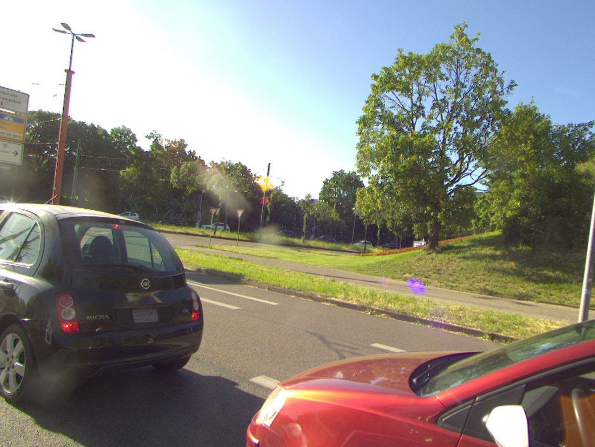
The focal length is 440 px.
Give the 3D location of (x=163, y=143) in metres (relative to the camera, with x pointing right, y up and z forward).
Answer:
(-22.83, 13.10, 78.32)

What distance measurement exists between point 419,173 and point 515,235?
5.67m

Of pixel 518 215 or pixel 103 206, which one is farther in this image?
pixel 103 206

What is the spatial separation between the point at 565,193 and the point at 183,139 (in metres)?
69.3

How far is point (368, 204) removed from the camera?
24395mm

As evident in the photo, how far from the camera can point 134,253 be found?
4.06 metres

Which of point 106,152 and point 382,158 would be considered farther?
point 106,152

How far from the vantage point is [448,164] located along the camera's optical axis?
19163 mm

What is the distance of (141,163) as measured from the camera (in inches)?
2941

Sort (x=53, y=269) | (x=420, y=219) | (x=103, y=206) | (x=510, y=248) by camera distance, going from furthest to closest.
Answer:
(x=103, y=206), (x=420, y=219), (x=510, y=248), (x=53, y=269)

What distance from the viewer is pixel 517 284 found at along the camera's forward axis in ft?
55.4

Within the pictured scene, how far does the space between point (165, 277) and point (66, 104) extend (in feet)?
101

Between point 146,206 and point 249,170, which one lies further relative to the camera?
point 249,170

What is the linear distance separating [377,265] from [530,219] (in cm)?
812

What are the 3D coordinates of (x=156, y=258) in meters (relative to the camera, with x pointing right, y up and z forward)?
(-1.31, -0.31, 4.22)

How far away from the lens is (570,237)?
1897 centimetres

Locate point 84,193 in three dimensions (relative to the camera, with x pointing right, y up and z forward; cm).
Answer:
(-3147, 414, 6796)

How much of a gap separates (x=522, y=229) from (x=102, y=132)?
69814 mm

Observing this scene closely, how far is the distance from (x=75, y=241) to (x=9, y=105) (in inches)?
850

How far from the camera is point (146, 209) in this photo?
73.3 metres

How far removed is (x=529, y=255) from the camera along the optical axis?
19.6 meters

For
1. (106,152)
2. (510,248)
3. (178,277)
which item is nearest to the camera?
(178,277)

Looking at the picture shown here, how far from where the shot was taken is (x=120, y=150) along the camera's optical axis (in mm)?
72610
